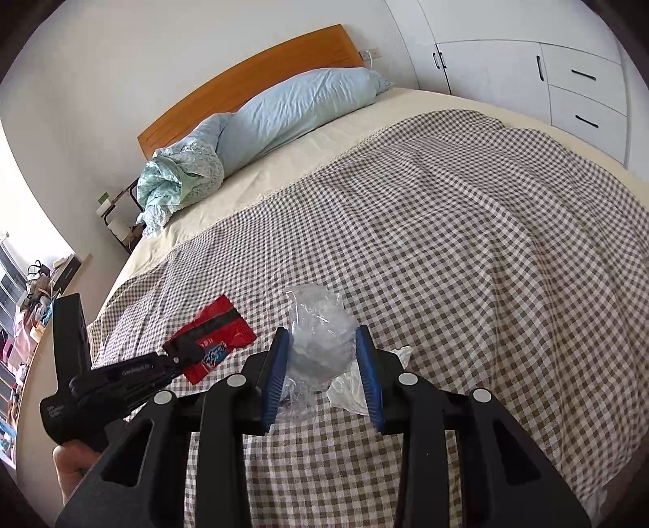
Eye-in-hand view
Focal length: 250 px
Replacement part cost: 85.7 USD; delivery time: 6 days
Operator: What's the depth to the point at column 421, row 93, in cm? Format: JSON
Robot: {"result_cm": 87.8}
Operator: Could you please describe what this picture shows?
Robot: A black gripper with blue-padded jaws is held over a bed with a checkered cover, with a red packet and clear plastic lying on it and white cabinets in the background.
Operator: Which is nearer to us in this shot, the bed at column 467, row 228 or the point at column 353, row 192? Format: JSON
Robot: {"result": "bed at column 467, row 228"}
Operator: Along the viewing direction, how far away is the point at column 422, row 175, in cm? Format: JSON
Robot: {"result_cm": 41.9}
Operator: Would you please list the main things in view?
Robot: Bed, checkered cover, pillow, wooden headboard, red packet, clear plastic, white cabinets, black gripper
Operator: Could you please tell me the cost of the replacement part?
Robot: The replacement part costs 85.7 USD.
